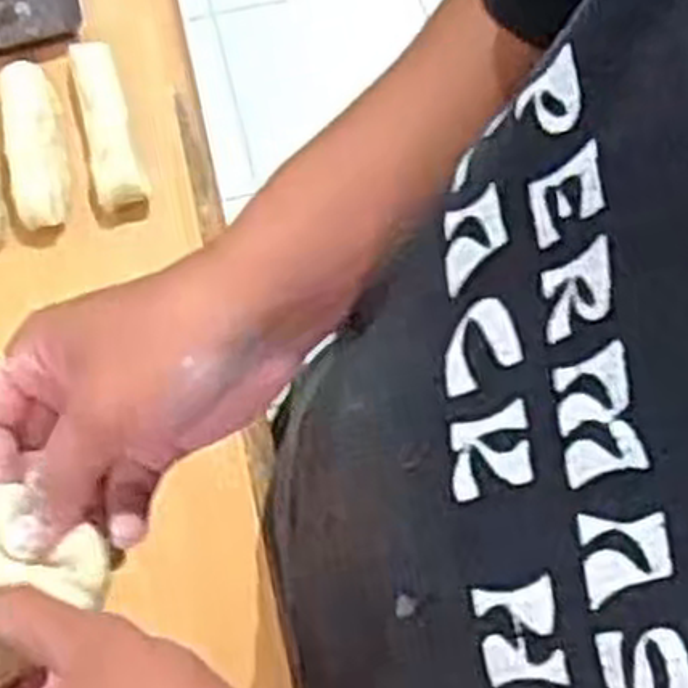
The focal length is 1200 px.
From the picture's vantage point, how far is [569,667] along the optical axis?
0.914 ft

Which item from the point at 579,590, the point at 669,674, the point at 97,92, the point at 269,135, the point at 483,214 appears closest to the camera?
the point at 669,674

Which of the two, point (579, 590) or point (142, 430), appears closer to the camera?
point (579, 590)

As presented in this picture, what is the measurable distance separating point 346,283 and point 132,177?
379 mm

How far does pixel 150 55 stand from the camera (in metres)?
0.837

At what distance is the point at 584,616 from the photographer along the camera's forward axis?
273mm

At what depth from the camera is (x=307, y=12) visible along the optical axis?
1.751 m

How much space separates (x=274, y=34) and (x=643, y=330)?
156.5cm

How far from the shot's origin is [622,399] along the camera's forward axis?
10.40 inches

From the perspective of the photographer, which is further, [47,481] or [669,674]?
[47,481]

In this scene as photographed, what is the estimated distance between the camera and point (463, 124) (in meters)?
0.433

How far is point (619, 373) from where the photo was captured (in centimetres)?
26.5

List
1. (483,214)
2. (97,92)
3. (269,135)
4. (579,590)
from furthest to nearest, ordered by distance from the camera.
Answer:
1. (269,135)
2. (97,92)
3. (483,214)
4. (579,590)

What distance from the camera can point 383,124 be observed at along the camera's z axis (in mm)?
443

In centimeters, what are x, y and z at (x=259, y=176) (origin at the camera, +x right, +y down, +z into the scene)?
(-12.4, -24.7, 175.1)

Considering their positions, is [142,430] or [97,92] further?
[97,92]

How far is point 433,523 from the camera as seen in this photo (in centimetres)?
33.7

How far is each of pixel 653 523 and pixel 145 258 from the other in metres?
0.603

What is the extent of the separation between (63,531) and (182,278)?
0.330 ft

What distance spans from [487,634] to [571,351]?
79mm

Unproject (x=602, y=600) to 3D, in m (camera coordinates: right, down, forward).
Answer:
(0.055, 0.055, 0.267)

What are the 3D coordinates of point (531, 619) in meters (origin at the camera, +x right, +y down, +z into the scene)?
(0.044, 0.065, 0.292)

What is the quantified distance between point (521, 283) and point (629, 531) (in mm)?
71
